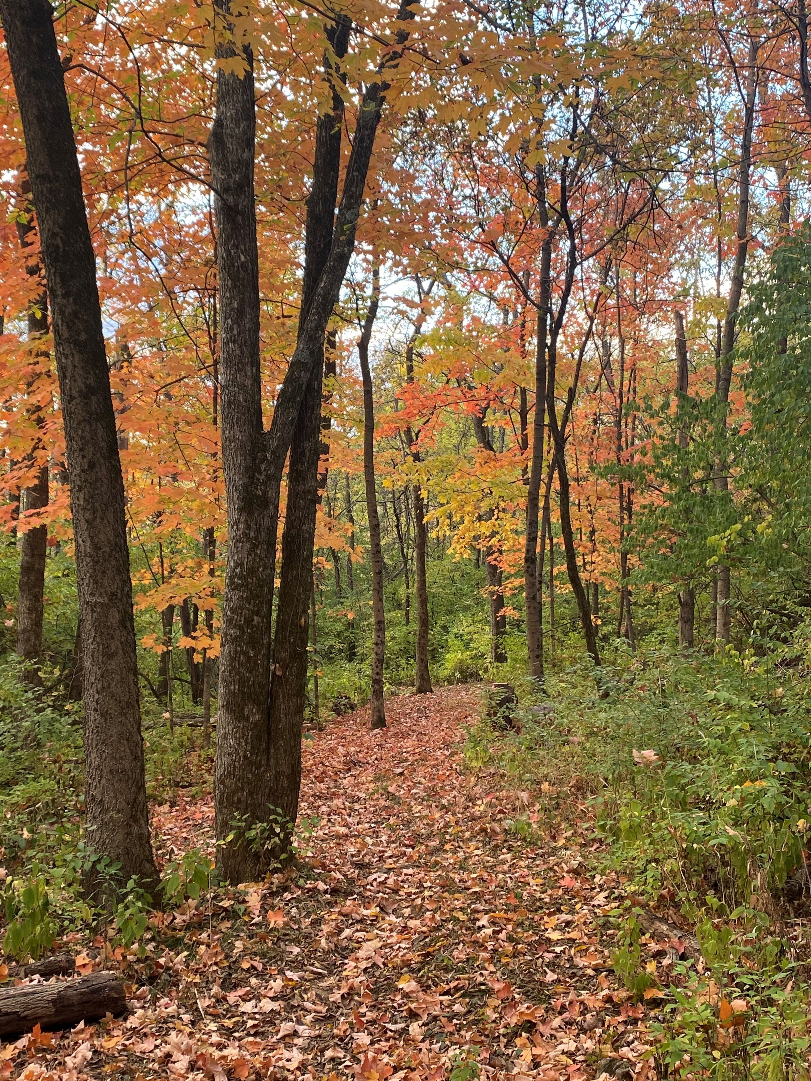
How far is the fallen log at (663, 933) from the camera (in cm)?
340.6
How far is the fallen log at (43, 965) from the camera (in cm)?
344.9
